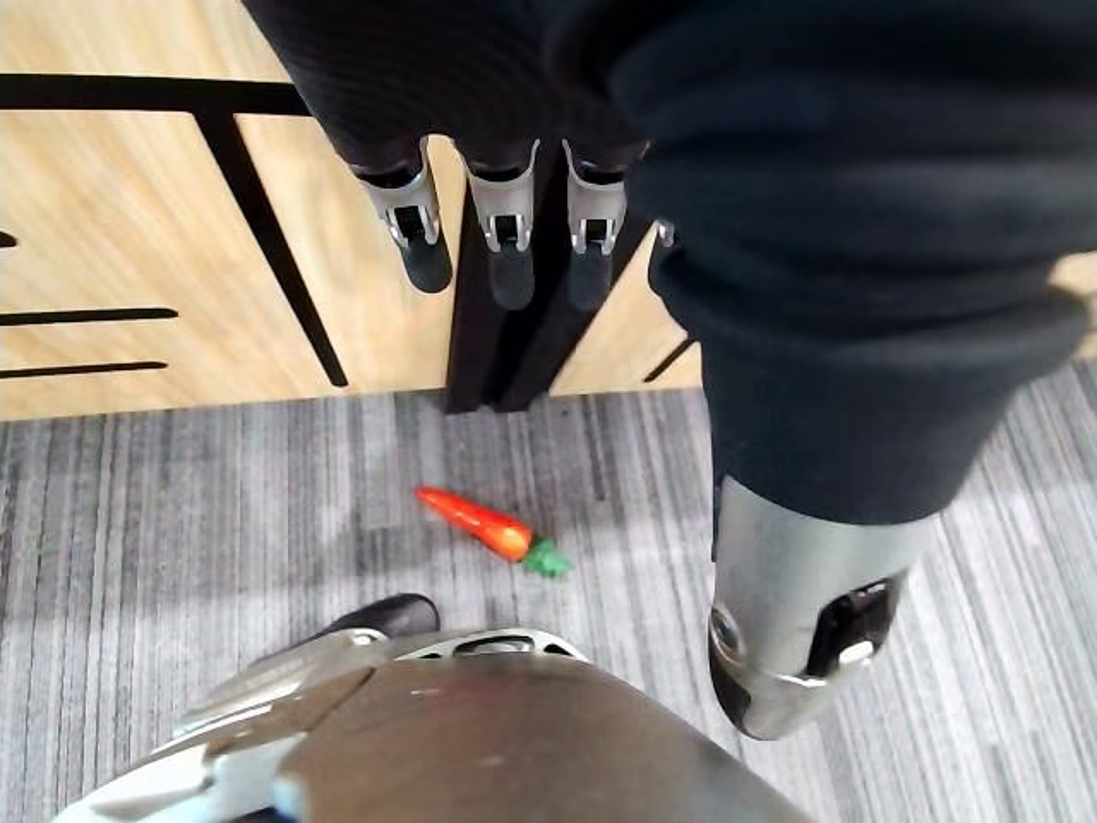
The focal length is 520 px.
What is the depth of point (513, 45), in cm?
6.5
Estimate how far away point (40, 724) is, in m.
0.497
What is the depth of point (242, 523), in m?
0.589
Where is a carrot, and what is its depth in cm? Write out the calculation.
Pixel: (497, 530)
Endpoints: (417, 492), (567, 567)
Size in the image = √((567 − 417)² + (567 − 492)²) = 168 px
Physical size ≈ 21.0 cm
Distance = focal length × physical size ÷ size in the image = 520 × 21.0 ÷ 168 = 65.0 cm
